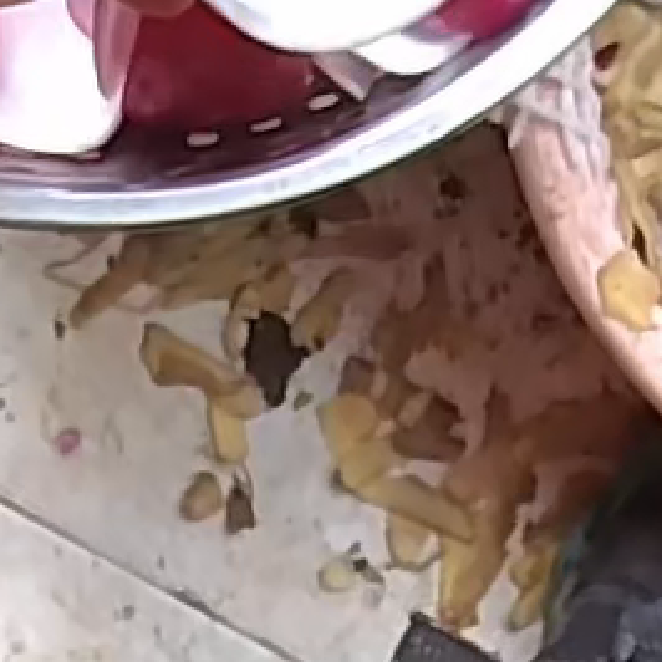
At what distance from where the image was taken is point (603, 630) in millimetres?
592

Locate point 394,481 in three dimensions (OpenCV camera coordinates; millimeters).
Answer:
(29, 68, 649)

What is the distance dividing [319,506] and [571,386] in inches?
5.07

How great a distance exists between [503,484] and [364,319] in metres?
0.100

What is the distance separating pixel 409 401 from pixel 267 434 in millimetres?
66

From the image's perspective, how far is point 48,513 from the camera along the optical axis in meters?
0.628

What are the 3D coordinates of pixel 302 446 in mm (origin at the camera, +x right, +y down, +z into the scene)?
(-13, 52, 646)

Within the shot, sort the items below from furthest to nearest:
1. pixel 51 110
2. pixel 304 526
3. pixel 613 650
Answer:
pixel 304 526 > pixel 613 650 > pixel 51 110

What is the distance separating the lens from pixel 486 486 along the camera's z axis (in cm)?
65.8

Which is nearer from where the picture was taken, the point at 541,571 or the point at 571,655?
the point at 571,655

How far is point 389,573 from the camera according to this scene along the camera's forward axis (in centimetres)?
65.4

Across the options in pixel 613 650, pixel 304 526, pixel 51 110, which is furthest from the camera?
pixel 304 526

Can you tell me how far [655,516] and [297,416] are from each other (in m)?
0.162

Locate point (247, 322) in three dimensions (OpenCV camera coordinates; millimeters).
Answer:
(-37, -4, 640)

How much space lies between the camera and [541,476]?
0.665 metres

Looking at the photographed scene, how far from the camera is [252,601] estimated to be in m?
0.645

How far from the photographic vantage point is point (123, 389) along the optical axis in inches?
24.92

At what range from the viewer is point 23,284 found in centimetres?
62.6

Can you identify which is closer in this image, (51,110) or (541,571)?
(51,110)

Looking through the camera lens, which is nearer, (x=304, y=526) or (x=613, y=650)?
(x=613, y=650)

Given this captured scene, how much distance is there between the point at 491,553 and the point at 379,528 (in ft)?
0.174

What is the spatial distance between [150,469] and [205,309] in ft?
0.246

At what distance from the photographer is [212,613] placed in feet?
2.104
